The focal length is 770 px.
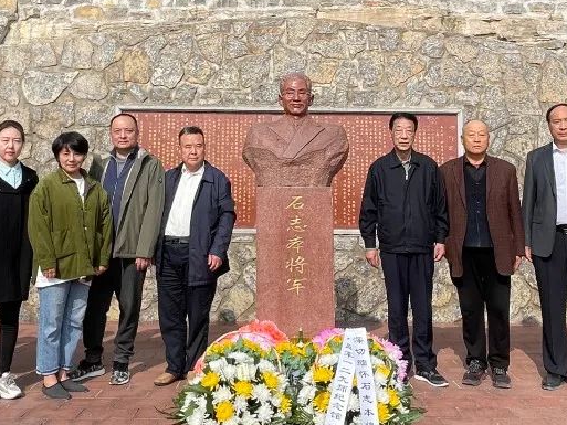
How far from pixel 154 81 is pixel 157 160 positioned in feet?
8.38

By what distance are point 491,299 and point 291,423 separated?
1868 mm

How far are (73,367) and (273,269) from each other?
59.4 inches

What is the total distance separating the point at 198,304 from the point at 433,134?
331cm

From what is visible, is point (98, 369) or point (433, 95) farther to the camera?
point (433, 95)

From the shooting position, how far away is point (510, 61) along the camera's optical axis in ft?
24.0

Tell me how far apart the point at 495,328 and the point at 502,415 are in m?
0.75

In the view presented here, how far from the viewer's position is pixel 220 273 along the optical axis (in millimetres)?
4768

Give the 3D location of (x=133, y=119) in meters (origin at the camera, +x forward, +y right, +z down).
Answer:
(4.89, -0.96, -0.60)

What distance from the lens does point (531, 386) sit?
4828mm

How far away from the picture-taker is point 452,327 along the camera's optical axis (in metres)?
6.76

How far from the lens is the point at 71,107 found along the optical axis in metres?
7.32

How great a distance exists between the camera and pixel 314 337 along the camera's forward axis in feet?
14.6

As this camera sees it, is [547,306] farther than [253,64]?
No

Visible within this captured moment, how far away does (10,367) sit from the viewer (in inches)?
191

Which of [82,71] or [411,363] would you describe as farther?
[82,71]

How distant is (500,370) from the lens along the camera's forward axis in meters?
4.87

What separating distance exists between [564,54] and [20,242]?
5.38 m

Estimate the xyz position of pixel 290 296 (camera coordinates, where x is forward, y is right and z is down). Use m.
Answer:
(4.48, 0.04, 0.47)

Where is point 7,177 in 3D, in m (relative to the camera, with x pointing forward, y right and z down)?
(4.55, -1.61, -0.22)

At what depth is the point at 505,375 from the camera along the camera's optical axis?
4.85 meters
